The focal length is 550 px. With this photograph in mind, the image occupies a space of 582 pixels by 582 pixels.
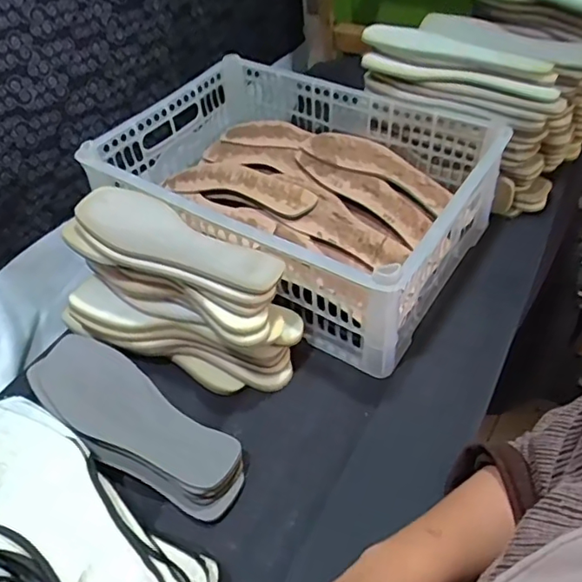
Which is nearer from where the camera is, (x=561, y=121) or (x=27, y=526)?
(x=27, y=526)

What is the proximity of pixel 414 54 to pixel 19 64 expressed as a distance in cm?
52.5

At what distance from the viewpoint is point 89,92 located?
833mm

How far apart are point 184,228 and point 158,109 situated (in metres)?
0.279

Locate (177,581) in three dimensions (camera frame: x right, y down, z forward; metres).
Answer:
(-0.085, 0.218, 0.414)

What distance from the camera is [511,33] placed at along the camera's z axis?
0.780m

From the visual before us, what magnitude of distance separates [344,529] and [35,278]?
631mm

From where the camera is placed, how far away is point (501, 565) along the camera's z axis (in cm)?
29.5

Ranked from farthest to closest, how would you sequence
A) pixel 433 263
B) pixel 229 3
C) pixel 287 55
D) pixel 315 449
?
pixel 287 55 → pixel 229 3 → pixel 433 263 → pixel 315 449

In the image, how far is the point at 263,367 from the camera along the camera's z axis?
0.585 m

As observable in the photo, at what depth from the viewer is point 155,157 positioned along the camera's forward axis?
31.02 inches

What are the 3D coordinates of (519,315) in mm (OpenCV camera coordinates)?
(294, 32, 713)

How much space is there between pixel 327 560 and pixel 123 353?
307mm

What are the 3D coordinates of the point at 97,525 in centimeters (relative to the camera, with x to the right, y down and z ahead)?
(-15.0, 18.2, 43.0)

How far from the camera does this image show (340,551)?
49.1 centimetres

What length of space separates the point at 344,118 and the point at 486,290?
1.021 ft

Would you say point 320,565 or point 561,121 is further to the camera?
point 561,121

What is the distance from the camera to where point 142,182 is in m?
0.625

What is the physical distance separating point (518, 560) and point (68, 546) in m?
0.322

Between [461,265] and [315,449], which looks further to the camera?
[461,265]

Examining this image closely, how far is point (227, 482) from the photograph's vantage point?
20.14 inches

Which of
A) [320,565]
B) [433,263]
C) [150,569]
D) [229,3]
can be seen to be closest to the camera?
[150,569]

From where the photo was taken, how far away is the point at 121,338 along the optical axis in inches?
23.79
